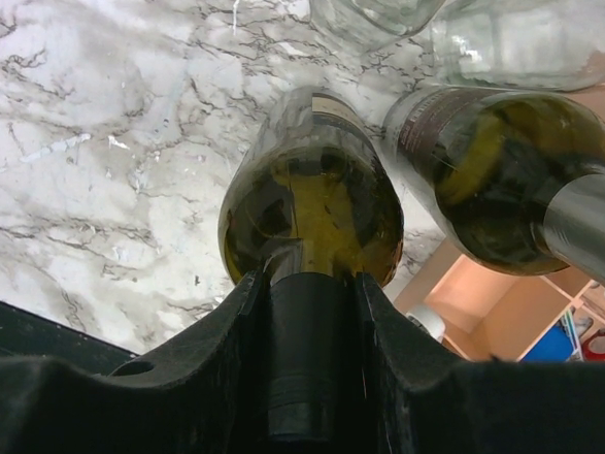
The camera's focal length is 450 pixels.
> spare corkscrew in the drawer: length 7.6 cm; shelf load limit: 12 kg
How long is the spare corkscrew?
The spare corkscrew is 7.6 cm long.
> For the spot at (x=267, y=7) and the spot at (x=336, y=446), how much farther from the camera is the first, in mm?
233
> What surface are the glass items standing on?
A white marble-patterned surface
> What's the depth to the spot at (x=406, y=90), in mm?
338
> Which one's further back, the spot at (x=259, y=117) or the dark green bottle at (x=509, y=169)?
spot at (x=259, y=117)
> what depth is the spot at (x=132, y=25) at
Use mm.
330
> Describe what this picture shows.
A top-down view of a dark gripper at a green glass bottle, with another green bottle, clear glass containers and an open orange-brown compartmented box nearby.
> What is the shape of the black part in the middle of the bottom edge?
It looks roughly cylindrical.
